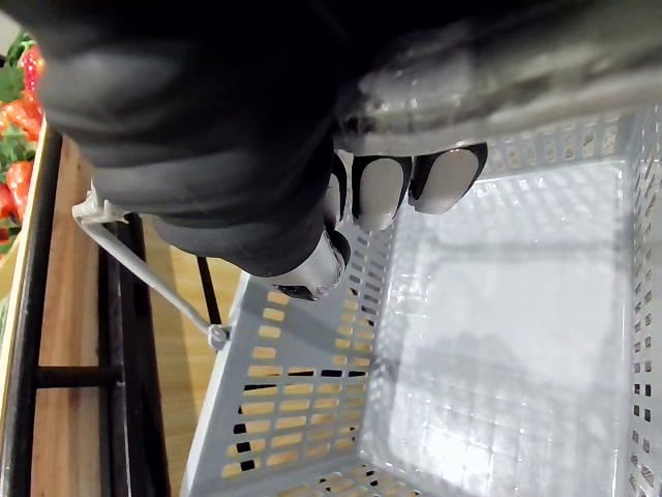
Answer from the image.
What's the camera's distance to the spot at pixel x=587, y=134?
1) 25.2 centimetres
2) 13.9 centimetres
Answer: 1)
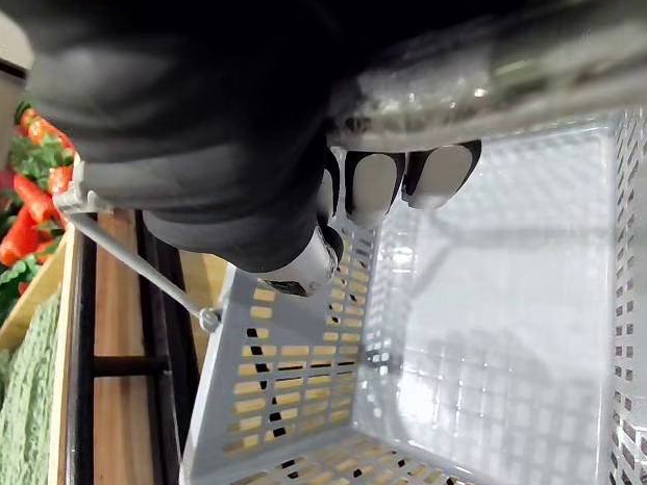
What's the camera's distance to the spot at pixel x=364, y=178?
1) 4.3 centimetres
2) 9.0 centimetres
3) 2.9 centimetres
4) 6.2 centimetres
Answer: 2)
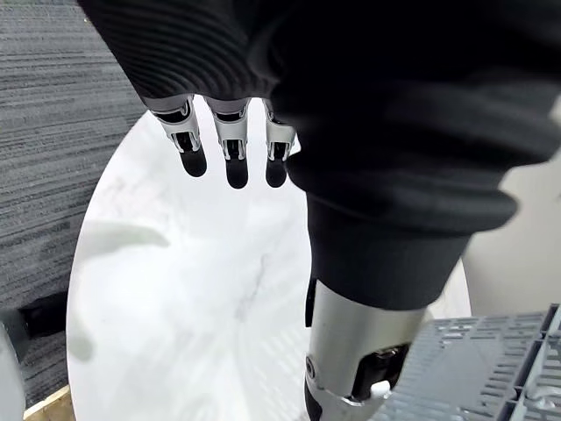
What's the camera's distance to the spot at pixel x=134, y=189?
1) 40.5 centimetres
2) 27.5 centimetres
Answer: 2)
